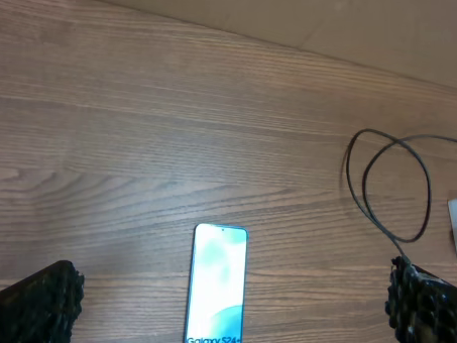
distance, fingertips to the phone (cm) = 35.9
